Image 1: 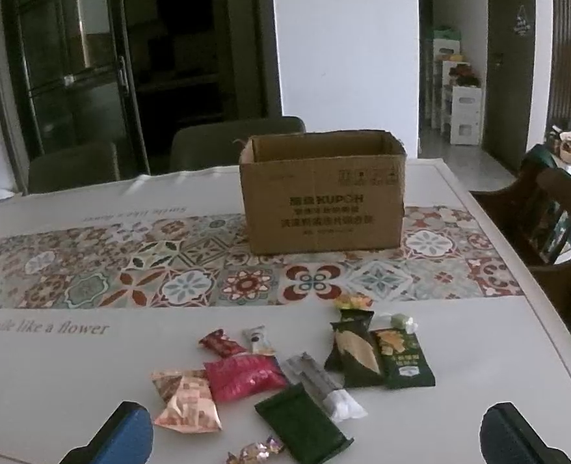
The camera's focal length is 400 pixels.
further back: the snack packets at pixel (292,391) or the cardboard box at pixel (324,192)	cardboard box
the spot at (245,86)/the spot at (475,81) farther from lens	spot at (475,81)
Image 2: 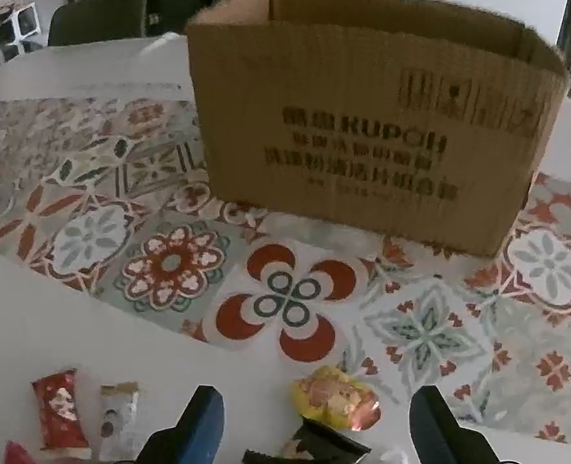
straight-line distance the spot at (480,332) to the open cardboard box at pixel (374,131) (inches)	5.6
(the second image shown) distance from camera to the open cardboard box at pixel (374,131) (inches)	9.2
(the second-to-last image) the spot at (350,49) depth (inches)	60.7
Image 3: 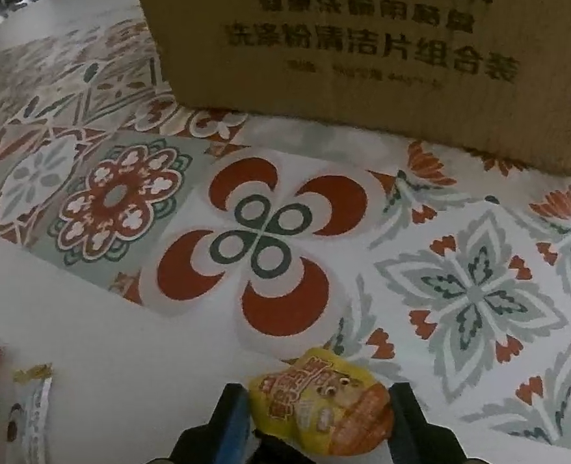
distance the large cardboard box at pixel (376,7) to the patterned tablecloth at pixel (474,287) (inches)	4.6
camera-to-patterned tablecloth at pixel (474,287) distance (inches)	5.5
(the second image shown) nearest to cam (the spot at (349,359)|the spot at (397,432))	spot at (397,432)
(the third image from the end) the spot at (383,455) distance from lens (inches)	11.5
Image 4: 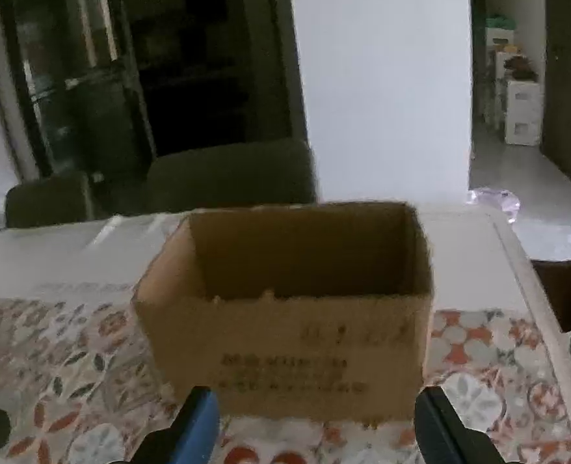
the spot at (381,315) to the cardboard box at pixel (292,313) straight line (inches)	2.4
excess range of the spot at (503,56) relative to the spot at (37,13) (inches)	61.3
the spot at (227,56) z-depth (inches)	60.8
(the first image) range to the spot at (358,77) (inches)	62.8
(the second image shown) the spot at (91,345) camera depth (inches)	9.2
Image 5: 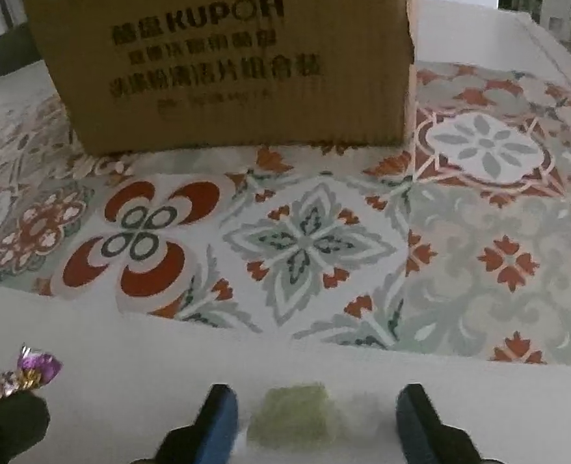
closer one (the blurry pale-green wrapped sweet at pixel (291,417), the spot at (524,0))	blurry pale-green wrapped sweet at pixel (291,417)
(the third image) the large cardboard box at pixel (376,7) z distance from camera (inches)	5.5
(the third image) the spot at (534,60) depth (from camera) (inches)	5.0
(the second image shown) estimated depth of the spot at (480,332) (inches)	8.9
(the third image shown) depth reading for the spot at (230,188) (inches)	7.5
